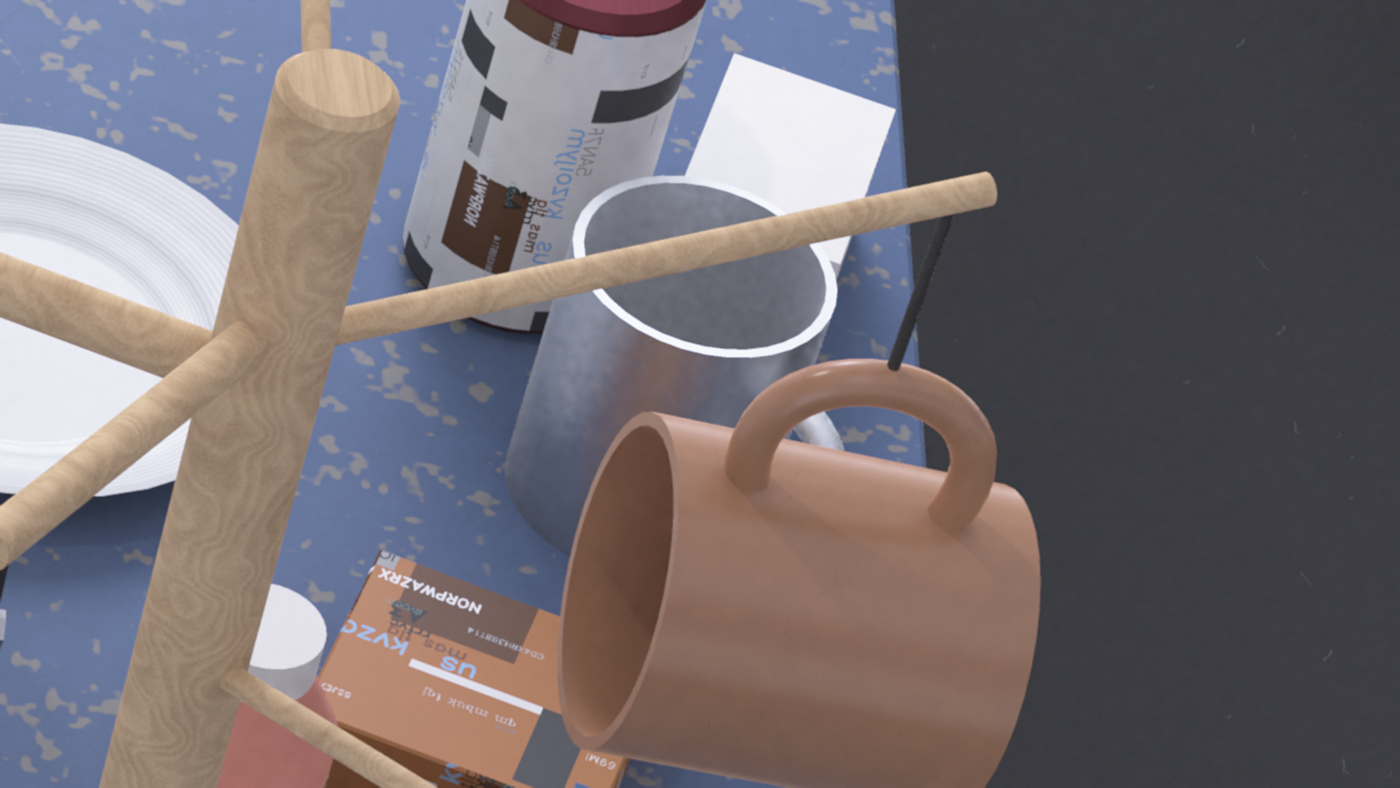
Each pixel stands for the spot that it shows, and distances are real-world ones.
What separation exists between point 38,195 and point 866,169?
24.6 cm

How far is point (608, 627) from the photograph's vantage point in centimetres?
124.0

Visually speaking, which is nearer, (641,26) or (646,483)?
(646,483)

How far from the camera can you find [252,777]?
138.7 centimetres

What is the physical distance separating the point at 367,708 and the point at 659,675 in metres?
0.321

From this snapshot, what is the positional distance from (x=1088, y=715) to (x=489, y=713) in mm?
1313

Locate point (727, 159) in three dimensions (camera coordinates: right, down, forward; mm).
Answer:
(8, -69, 1666)

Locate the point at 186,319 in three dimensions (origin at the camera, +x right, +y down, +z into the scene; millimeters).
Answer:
(-148, -21, 1617)

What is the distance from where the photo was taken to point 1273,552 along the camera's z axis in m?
2.909

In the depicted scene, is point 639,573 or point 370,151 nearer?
point 370,151

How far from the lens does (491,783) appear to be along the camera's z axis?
4.851ft

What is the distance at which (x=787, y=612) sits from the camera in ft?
3.872

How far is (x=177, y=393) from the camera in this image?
104.5cm

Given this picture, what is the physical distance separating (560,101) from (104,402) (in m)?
0.154

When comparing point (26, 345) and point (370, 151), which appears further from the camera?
point (26, 345)

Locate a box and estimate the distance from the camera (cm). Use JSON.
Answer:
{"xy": [454, 686], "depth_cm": 150.1}

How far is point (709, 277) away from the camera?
5.288 ft

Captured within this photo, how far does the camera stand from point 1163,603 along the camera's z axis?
9.379 ft
